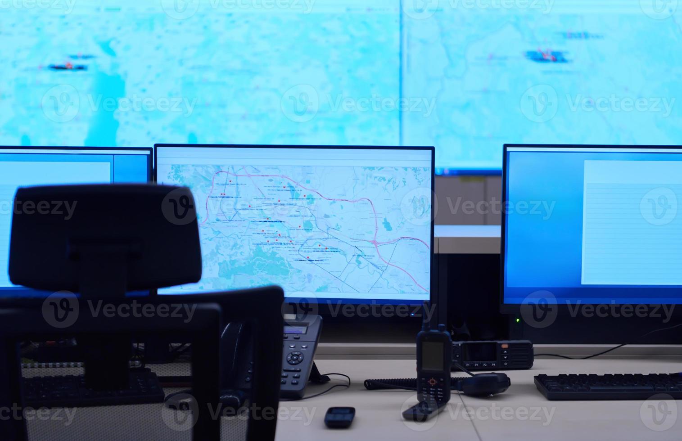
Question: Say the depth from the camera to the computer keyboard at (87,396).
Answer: 6.0ft

